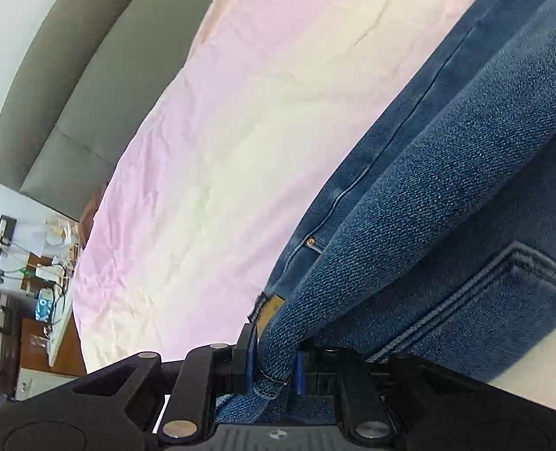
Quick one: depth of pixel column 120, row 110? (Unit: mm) around 943mm
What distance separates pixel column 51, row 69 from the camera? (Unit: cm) around 80.9cm
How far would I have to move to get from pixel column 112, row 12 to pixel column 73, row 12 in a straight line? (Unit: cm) around 13.7cm
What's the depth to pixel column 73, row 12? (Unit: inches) around 28.3in
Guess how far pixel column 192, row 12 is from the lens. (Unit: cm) around 80.6cm
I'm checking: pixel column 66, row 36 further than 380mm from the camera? yes
